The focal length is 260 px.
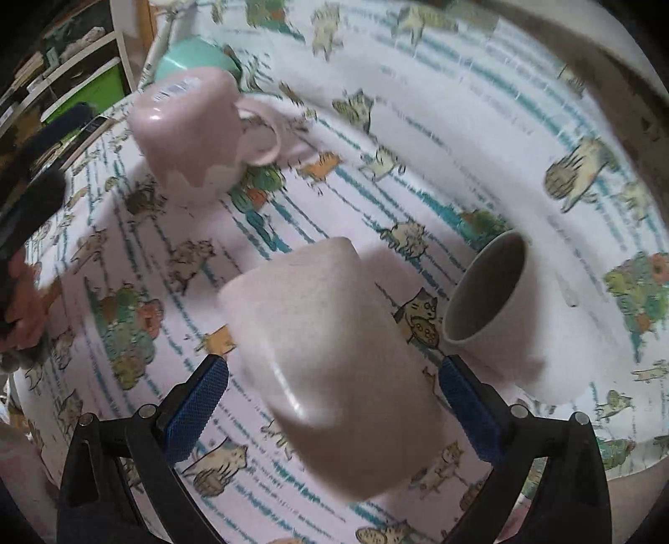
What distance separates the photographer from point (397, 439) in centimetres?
7.9

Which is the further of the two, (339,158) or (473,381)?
(339,158)

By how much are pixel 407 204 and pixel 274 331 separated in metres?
0.163

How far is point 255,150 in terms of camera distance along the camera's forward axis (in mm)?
191

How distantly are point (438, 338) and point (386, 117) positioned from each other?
0.161m

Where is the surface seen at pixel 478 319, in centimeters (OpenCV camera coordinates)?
(10.7, 2.8, 16.8)

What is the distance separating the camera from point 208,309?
6.02 inches

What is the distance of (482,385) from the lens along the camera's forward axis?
0.078 m

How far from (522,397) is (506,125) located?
19.7 cm

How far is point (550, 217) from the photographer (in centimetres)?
11.1

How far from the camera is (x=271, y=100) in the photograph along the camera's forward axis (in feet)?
0.774

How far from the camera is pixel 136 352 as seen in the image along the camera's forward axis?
0.438ft

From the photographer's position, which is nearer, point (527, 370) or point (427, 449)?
point (427, 449)

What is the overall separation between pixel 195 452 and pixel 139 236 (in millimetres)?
168

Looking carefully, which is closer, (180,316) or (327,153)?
(180,316)

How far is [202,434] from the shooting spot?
12.3 centimetres

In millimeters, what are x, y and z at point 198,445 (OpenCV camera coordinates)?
(-84, 101, 119)

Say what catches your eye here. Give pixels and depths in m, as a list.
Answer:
- grey cup (485, 293): 0.170 m
- beige cup (330, 360): 0.086 m
